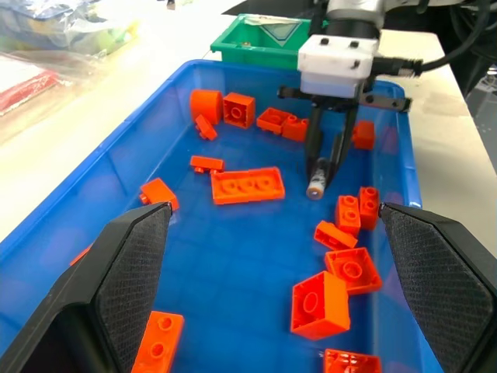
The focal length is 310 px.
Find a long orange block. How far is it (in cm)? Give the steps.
Pixel: (259, 184)
Edge pixels: (212, 189), (282, 182)
Span in the image = sqrt((282 - 212)^2 + (189 - 182)^2) = 70 px
Actual span ≈ 6.2 cm
Distance = focal length * actual span / span in the image = 310 * 6.2 / 70 = 27.5 cm
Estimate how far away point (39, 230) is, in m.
0.185
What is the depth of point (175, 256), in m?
0.234
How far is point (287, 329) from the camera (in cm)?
19.2
